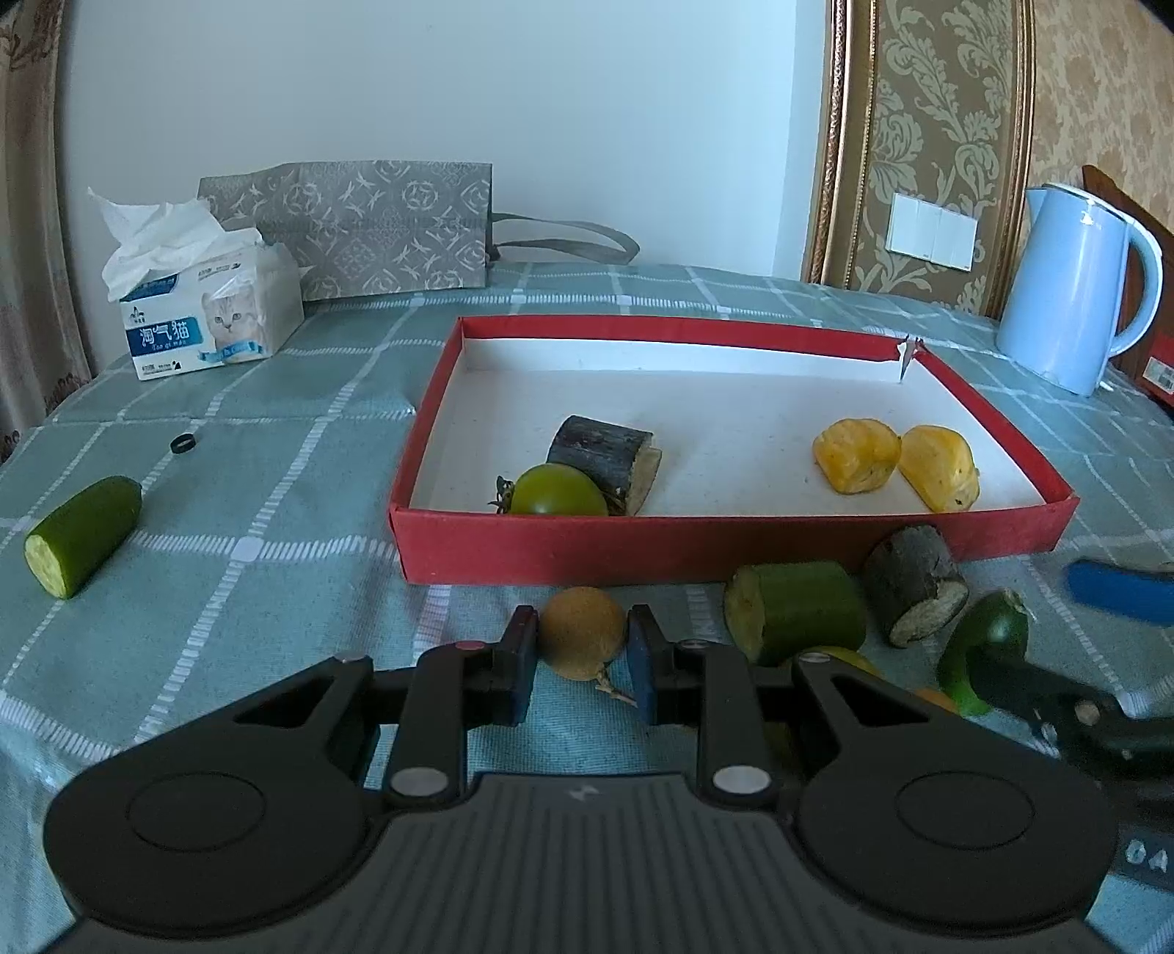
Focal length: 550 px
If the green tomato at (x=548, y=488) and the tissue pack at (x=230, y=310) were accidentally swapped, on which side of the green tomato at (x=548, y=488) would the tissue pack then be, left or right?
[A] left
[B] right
[B] right
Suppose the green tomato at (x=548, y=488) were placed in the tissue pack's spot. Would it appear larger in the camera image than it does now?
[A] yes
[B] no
[B] no
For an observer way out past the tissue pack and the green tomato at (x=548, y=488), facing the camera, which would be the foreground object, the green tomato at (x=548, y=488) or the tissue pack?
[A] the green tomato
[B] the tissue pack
[B] the tissue pack
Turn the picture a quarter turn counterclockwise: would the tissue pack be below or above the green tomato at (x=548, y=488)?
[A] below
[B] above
[A] below
